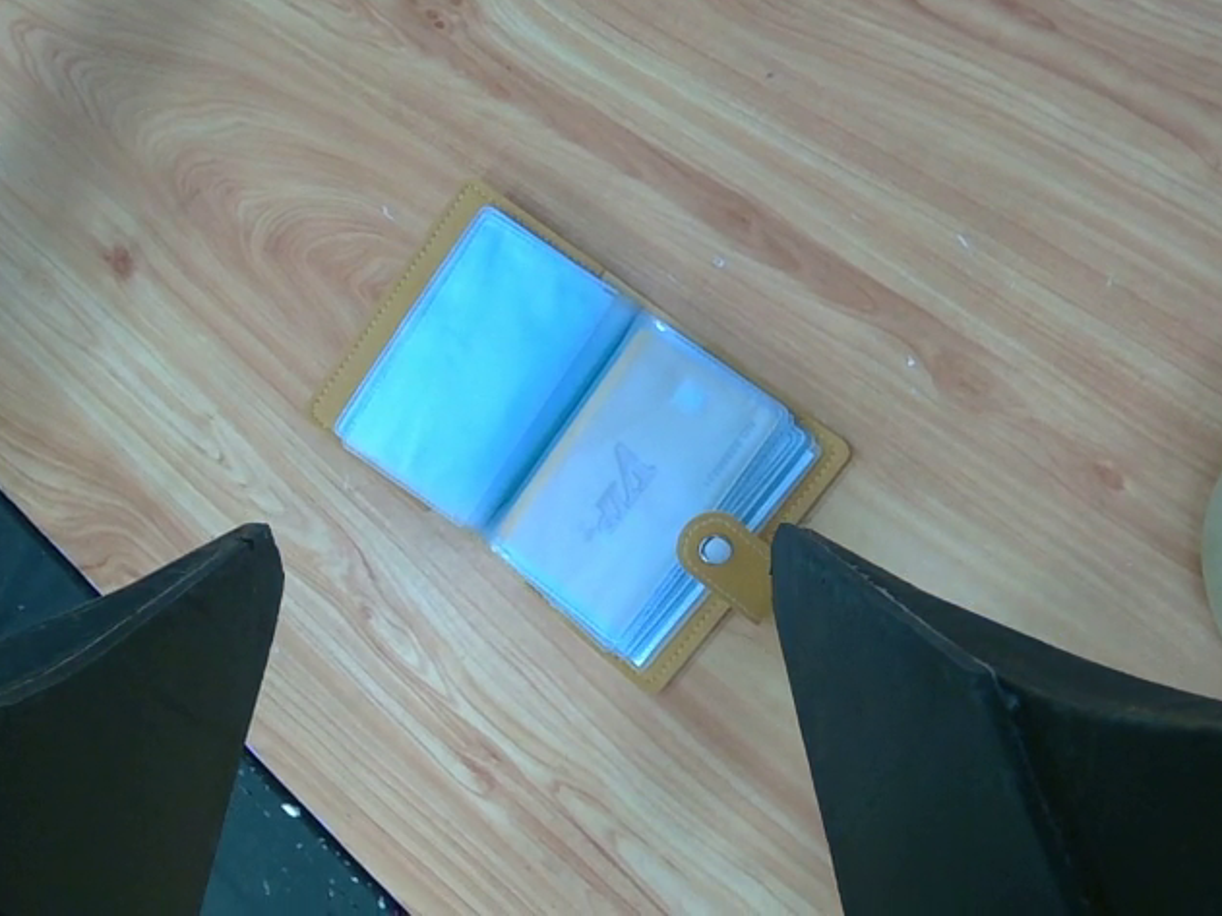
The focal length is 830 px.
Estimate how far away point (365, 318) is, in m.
0.32
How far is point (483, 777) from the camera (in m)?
0.29
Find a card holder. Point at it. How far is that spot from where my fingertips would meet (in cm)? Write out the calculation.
Where the fingertips would meet: pixel (490, 547), depth ≈ 14.9 cm
Card holder: pixel (523, 394), depth ≈ 27.9 cm
Forward = object depth − fingertip depth = 27.9 − 14.9 = 13.0 cm
Right of the fingertips ≈ 0.6 cm
Down from the fingertips ≈ -3.6 cm
Total distance = √(forward² + right² + down²) = √(13.0² + 0.6² + (-3.6)²) = 13.5 cm
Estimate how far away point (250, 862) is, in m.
0.32
